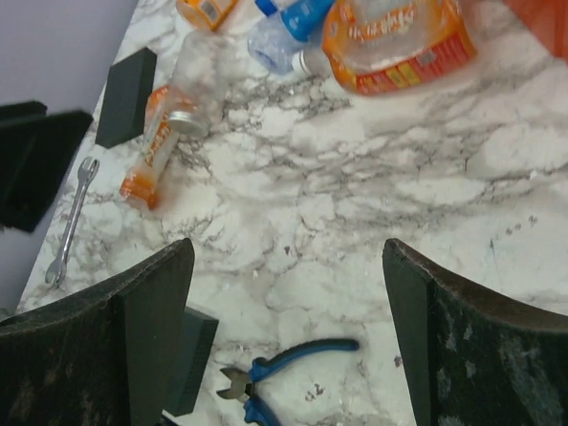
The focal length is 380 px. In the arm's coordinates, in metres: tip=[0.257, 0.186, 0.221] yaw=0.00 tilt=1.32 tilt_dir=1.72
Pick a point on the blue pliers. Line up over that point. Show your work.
Blue pliers: pixel (242, 390)
Spot straight below the gripper: (419, 306)
Offset right in the picture ≈ -0.170 m
Offset up in the picture ≈ -0.066 m
Picture right, in the arm's axes = (cos(yaw), sin(yaw)) = (cos(0.00), sin(0.00)) = (1.000, 0.000)
Picture up, in the arm's axes = (-sin(yaw), cos(yaw)) = (0.000, 1.000)
Move = offset right × picture right + offset up × picture up = -0.170 × (1.000, 0.000) + (-0.066) × (0.000, 1.000) = (-0.170, -0.066) m
New position = tip + move = (0.257, 0.186) + (-0.170, -0.066) = (0.087, 0.120) m
Length of the move = √((-0.170)² + (-0.066)²) = 0.182 m
Lined up to begin with (within 0.02 m)? 0.182 ≥ 0.02, so no
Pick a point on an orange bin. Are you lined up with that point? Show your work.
Orange bin: pixel (558, 1)
Spot straight below the gripper: (419, 306)
Offset right in the picture ≈ 0.144 m
Offset up in the picture ≈ 0.188 m
Picture right, in the arm's axes = (cos(yaw), sin(yaw)) = (cos(0.00), sin(0.00)) = (1.000, 0.000)
Picture up, in the arm's axes = (-sin(yaw), cos(yaw)) = (0.000, 1.000)
Move = offset right × picture right + offset up × picture up = 0.144 × (1.000, 0.000) + 0.188 × (0.000, 1.000) = (0.144, 0.188) m
New position = tip + move = (0.257, 0.186) + (0.144, 0.188) = (0.401, 0.374) m
Length of the move = √(0.144² + 0.188²) = 0.237 m
Lined up (within 0.02 m)? 0.237 ≥ 0.02, so no
